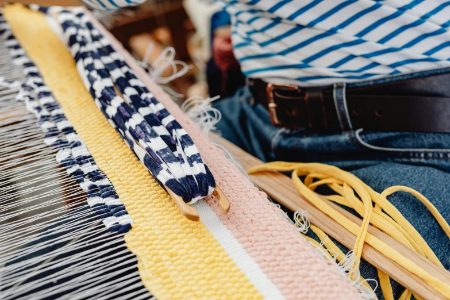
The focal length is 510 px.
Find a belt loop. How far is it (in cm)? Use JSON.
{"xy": [342, 107], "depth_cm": 51.1}
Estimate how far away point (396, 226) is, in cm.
43.0
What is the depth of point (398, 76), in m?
0.493
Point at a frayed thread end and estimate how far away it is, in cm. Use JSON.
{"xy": [202, 112], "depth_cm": 52.6}
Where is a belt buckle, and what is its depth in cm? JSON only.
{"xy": [273, 101], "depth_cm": 55.1}
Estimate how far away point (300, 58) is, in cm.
52.7
